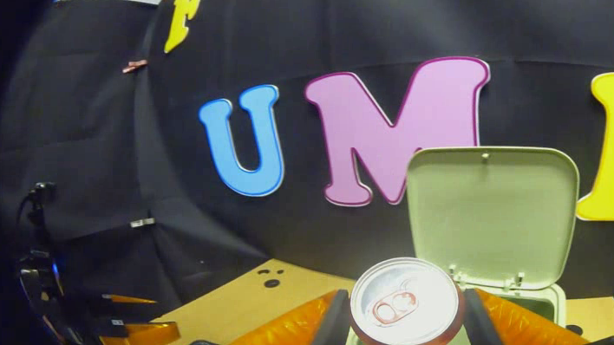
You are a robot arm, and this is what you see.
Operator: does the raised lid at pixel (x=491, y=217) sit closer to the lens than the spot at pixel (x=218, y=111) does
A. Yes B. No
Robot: A
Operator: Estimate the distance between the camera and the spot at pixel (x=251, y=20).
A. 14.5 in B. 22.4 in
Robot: B
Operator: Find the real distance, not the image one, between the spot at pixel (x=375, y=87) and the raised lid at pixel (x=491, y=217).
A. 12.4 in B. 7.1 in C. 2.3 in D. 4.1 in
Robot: A
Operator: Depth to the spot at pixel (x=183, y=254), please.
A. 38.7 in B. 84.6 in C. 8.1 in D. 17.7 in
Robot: A
